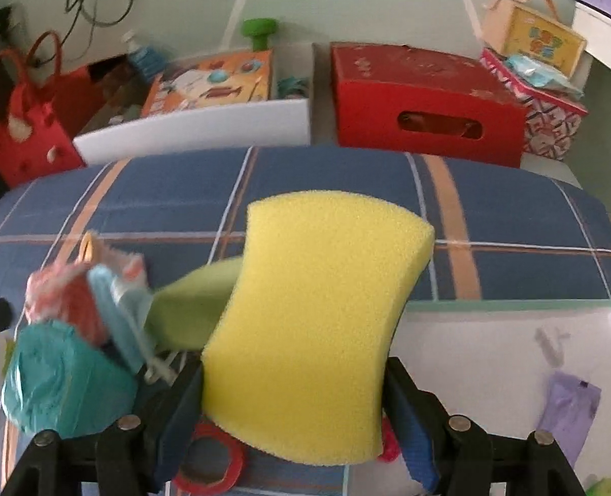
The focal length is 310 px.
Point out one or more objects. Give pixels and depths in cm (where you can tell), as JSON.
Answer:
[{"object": "white tray", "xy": [488, 352], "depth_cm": 20.8}, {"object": "purple pouch", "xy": [567, 403]}, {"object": "red ring", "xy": [209, 466]}, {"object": "blue plaid tablecloth", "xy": [336, 185]}, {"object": "yellow sponge", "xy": [315, 327], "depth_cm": 9.7}]

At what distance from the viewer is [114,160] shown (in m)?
0.44

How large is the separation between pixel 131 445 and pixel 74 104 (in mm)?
599

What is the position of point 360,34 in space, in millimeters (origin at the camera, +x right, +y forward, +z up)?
(121, 548, 459)

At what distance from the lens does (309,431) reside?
8.4 cm

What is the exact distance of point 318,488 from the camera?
16.3 centimetres

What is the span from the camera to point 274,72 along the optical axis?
47.6cm

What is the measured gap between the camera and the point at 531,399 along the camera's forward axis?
0.588ft

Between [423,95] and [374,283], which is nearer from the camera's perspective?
[374,283]

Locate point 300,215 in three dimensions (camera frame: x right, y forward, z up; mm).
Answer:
(-2, 114, 12)

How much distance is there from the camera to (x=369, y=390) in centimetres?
8.7

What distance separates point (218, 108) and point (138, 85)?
368mm

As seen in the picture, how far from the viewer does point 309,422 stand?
0.09m

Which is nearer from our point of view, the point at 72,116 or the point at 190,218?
the point at 190,218

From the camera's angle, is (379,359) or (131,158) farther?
(131,158)

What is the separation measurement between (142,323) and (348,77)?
42.6cm

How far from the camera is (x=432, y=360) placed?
21.0cm

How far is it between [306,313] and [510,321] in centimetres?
21.5
